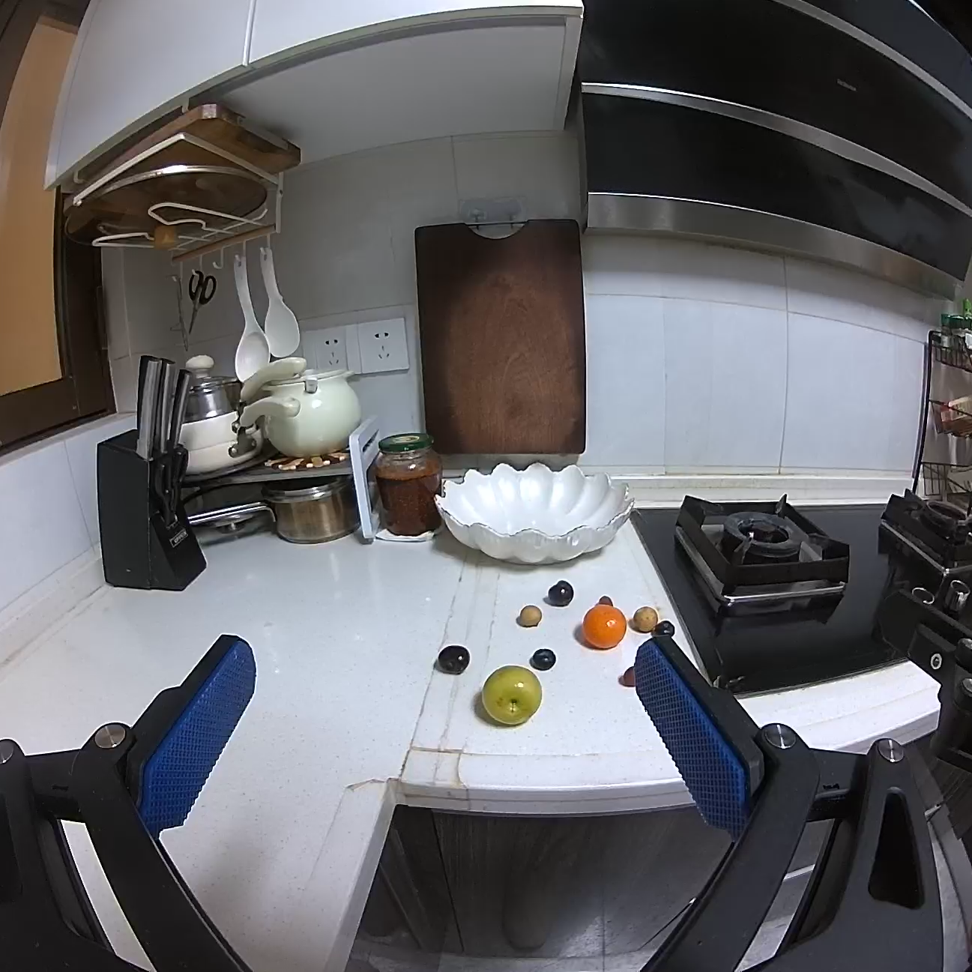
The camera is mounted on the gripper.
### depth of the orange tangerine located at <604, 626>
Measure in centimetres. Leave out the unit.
41.2

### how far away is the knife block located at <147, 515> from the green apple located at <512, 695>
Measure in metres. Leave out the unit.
0.515

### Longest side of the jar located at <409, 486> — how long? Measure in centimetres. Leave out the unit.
15.7

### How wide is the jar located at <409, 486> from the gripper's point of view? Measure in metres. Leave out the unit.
0.094

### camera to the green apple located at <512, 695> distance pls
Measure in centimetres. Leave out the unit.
33.2

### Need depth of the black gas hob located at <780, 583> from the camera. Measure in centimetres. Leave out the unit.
43.1

